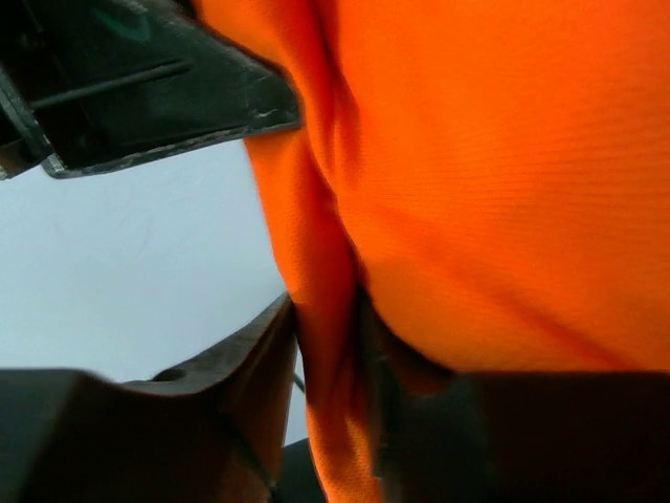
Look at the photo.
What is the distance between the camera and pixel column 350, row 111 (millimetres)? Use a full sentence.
Pixel column 350, row 111 has a depth from the camera of 102 mm.

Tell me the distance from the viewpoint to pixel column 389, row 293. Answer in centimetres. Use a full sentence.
The camera is separated from pixel column 389, row 293 by 9.9 cm.

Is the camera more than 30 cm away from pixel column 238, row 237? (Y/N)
Y

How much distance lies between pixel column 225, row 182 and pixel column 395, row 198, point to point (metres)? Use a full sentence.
Between pixel column 225, row 182 and pixel column 395, row 198, the distance is 0.504 m.

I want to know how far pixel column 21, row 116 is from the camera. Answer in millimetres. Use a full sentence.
Pixel column 21, row 116 has a depth from the camera of 121 mm.

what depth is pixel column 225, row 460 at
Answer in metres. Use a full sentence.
From the viewpoint of this photo, pixel column 225, row 460 is 0.064 m away.

